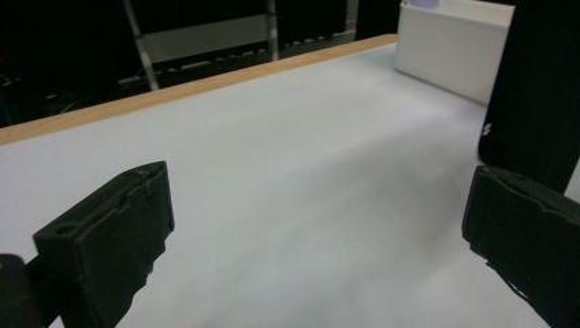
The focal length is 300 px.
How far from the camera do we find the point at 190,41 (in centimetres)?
160.4

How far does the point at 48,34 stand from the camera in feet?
4.60

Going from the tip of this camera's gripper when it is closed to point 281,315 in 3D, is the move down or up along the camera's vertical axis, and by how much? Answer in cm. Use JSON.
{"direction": "down", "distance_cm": 8.4}

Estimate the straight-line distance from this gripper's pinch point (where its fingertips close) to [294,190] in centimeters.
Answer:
15.1

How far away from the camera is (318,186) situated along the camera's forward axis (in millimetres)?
267

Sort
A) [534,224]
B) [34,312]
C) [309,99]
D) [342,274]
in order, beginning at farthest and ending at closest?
[309,99], [342,274], [534,224], [34,312]

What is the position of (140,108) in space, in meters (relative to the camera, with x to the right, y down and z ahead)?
(-0.216, -0.080, 0.426)

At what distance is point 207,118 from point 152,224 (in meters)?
0.31

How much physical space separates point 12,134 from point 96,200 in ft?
1.46

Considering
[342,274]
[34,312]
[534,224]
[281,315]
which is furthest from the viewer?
[342,274]

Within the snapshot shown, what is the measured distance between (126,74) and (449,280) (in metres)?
1.88

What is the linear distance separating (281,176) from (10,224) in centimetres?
22.5

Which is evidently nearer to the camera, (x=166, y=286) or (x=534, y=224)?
(x=534, y=224)

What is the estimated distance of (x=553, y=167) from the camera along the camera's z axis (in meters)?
0.21

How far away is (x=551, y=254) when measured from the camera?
2.61 inches

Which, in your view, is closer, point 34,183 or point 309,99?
point 34,183

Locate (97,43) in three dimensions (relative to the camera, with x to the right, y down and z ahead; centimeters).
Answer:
(-89.4, -56.4, 136.9)

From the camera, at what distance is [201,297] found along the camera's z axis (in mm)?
190

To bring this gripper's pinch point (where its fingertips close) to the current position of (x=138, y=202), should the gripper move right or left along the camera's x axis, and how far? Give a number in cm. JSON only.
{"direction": "left", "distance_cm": 4.6}

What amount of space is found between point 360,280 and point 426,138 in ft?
0.63

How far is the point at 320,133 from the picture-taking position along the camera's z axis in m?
0.33

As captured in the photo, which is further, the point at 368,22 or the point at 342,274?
the point at 368,22

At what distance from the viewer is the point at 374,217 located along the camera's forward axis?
0.24 metres

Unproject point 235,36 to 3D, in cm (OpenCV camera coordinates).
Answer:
(-31.4, -74.3, 171.5)

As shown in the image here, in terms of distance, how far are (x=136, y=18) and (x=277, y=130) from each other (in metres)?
1.46

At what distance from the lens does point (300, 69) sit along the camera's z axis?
1.591ft

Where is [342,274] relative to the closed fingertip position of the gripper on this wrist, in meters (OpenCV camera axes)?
(0.026, 0.067, 0.087)
